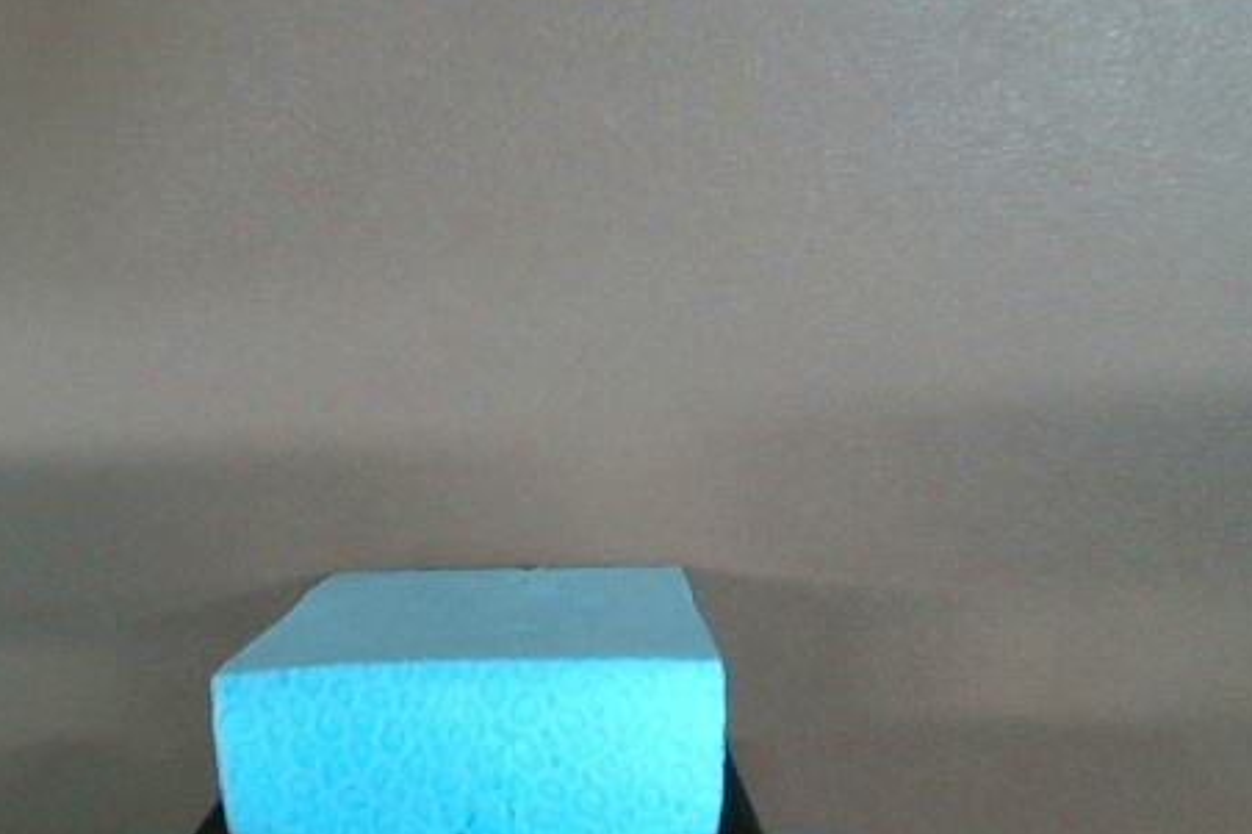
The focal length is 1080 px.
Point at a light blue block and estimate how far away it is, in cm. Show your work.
Pixel: (469, 763)
Opposite edges: (225, 800), (721, 800)
Apparent span = 721 − 225 = 496 px
Real span ≈ 5.7 cm
Distance from the camera = focal length × real span ÷ apparent span = 1080 × 5.7 ÷ 496 = 12.4 cm
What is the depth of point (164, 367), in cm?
18.7
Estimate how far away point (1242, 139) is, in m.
0.170
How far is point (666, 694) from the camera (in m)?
0.120
